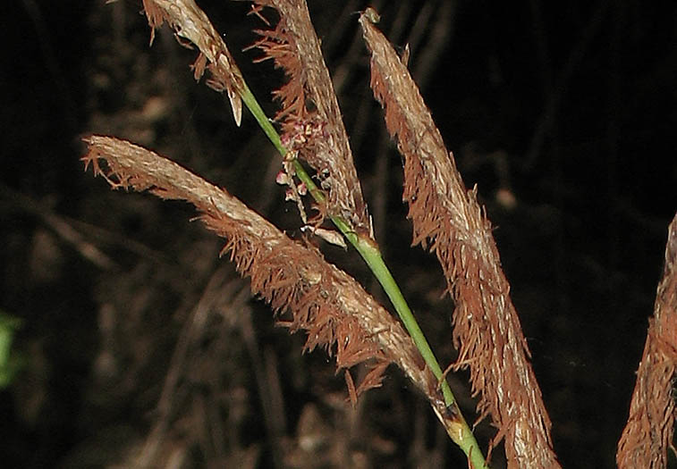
What's the distance between the thin green branch seen at x=386, y=284 and the brown flower spike seen at x=463, y=264 (cm)?
Answer:
Roughly 0.9 centimetres
What distance is the thin green branch from the camera at (cm)?
Answer:
Roughly 17.2 centimetres
